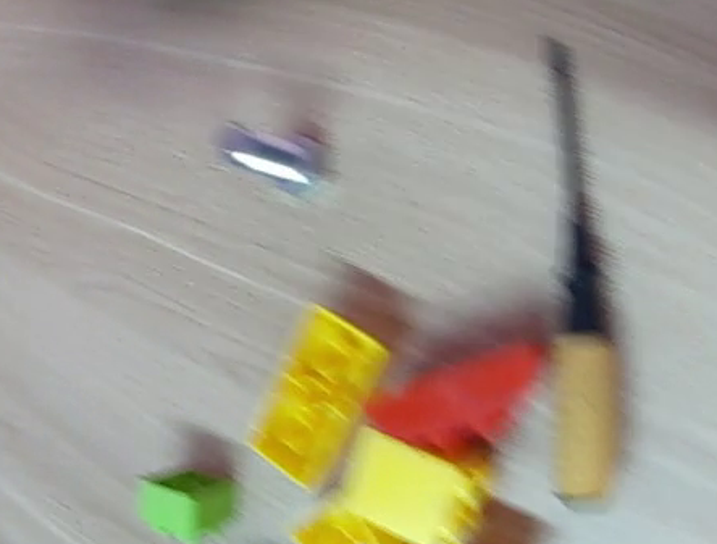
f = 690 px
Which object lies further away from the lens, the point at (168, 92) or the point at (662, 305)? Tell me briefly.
the point at (168, 92)
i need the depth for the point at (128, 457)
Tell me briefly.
Maybe 32.1 cm.
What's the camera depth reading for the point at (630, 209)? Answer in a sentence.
It's roughly 22.2 cm from the lens.
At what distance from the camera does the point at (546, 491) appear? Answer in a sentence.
It's 23.1 cm away.
